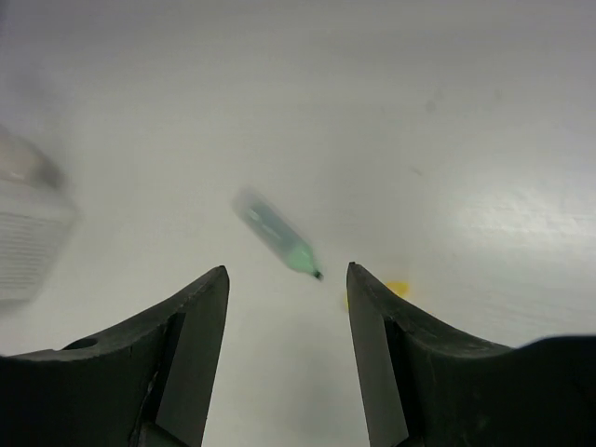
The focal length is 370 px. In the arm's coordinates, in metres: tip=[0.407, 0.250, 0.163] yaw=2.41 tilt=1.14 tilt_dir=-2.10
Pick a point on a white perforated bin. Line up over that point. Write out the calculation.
White perforated bin: pixel (35, 214)
Going straight down, the gripper lands at: (367, 289)
Error right in the picture ≈ -0.329 m
Error up in the picture ≈ 0.082 m
Picture right, in the arm's axes = (cos(yaw), sin(yaw)) = (cos(2.41), sin(2.41)) = (-0.744, 0.668)
Picture up, in the arm's axes = (-sin(yaw), cos(yaw)) = (-0.668, -0.744)
Move = error right · picture right + error up · picture up = -0.329 · (-0.744, 0.668) + 0.082 · (-0.668, -0.744) = (0.190, -0.281) m
Goal = tip + move = (0.407, 0.250) + (0.190, -0.281) = (0.597, -0.031) m
Length of the move = √(0.190² + (-0.281)²) = 0.339 m
Already lined up (within 0.02 m)? 0.339 ≥ 0.02, so no
